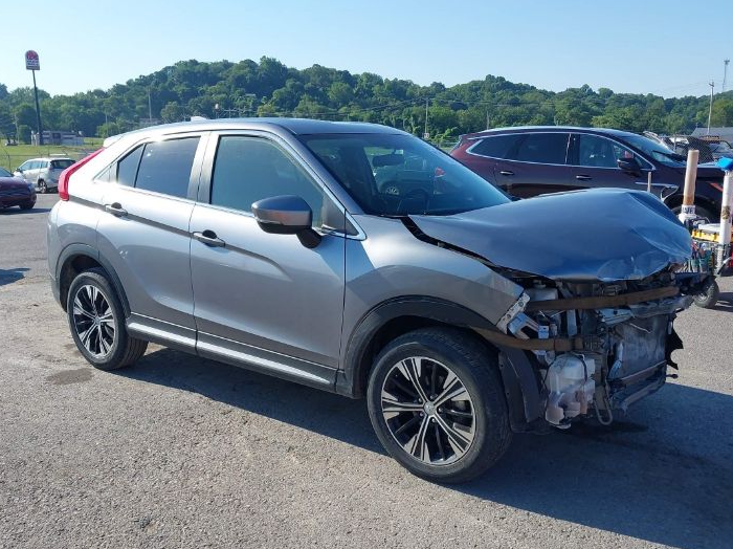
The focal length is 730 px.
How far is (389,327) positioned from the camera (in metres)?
4.11

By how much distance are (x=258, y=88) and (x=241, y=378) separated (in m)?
32.0

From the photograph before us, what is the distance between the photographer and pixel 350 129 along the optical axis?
5.12 meters

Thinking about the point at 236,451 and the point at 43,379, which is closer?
the point at 236,451

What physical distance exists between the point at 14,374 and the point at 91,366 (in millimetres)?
580

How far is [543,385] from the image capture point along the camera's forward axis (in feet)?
12.0

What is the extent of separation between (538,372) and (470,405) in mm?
383

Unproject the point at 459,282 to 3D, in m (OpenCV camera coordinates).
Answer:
(0.47, 0.04, 3.68)

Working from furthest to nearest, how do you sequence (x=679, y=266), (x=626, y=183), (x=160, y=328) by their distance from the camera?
(x=626, y=183) → (x=160, y=328) → (x=679, y=266)

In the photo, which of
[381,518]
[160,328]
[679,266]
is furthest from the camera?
[160,328]

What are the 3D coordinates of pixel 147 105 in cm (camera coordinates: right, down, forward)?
(-1449, -1116, 4892)

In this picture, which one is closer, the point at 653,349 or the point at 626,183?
the point at 653,349

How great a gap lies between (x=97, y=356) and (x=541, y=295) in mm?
3745

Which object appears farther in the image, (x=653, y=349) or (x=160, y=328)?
(x=160, y=328)

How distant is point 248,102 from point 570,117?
20749 mm

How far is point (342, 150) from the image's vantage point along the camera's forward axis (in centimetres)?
475

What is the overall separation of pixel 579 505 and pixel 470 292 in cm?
123

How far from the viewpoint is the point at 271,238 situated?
4.44m

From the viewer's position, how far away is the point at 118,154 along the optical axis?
5.68m

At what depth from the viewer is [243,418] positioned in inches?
193

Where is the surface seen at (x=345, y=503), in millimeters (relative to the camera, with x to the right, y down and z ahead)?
(-110, 1176, 3739)

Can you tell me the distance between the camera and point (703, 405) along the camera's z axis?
504 cm

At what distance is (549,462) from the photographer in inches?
166
